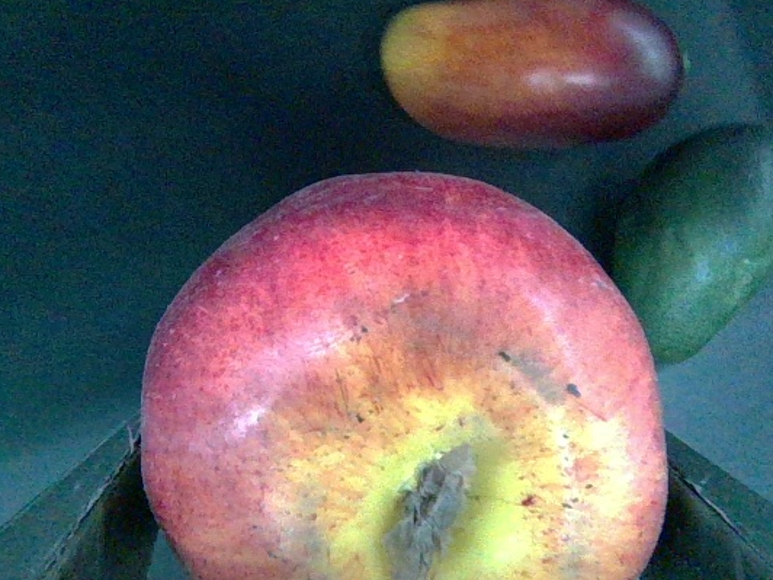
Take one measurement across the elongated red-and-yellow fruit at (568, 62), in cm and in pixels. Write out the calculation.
True size ≈ 11.3 cm
Edge pixels: (387, 83), (679, 50)
Size in pixels = sqrt((679 - 387)^2 + (83 - 50)^2) = 294 px
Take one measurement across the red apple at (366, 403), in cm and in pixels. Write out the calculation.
True size ≈ 6.6 cm
Edge pixels: (143, 403), (658, 403)
Size in pixels = 658 - 143 = 515 px
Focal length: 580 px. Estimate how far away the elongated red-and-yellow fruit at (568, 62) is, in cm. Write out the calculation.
Depth = focal length * true size / size in pixels = 580 * 11.3 / 294 = 22.3 cm
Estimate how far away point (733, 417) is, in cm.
24.4
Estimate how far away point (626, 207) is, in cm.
24.2
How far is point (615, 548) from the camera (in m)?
0.068
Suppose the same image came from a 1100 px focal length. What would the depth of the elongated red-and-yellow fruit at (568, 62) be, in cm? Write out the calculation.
Depth = focal length * true size / size in pixels = 1100 * 11.3 / 294 = 42.3 cm
